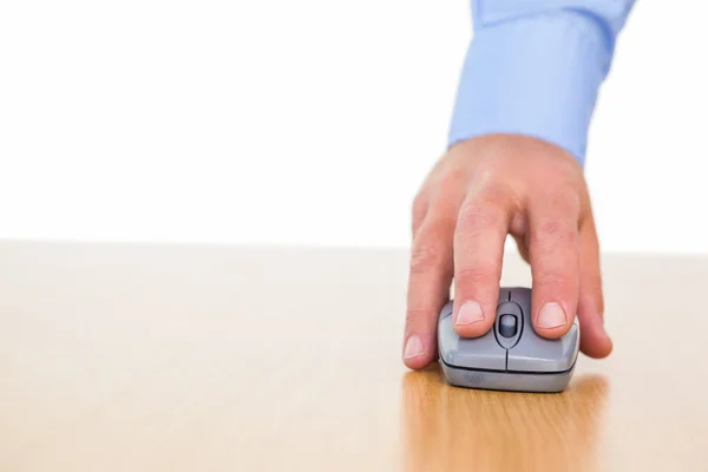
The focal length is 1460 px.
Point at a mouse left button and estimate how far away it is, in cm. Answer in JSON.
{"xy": [470, 349], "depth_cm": 63.2}
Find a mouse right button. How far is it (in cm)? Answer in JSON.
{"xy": [544, 352], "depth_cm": 62.7}
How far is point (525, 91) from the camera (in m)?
0.815
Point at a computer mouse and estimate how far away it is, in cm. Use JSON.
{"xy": [507, 351], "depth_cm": 62.9}
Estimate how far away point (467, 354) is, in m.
0.630
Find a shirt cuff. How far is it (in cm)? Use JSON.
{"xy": [533, 79], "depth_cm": 82.1}
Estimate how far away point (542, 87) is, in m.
0.816
